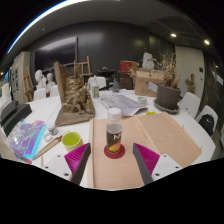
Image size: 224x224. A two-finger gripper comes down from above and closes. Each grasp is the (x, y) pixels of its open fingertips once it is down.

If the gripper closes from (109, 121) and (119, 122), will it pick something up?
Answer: No

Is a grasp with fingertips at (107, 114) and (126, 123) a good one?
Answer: Yes

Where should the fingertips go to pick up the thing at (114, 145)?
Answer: [[104, 120], [124, 120]]

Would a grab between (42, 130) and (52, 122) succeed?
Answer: No

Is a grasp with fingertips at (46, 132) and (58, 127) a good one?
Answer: Yes

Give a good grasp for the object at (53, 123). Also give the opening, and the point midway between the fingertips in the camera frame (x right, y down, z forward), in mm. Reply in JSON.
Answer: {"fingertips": [[46, 132], [57, 124]], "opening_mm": 86, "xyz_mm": [-348, 98, 406]}

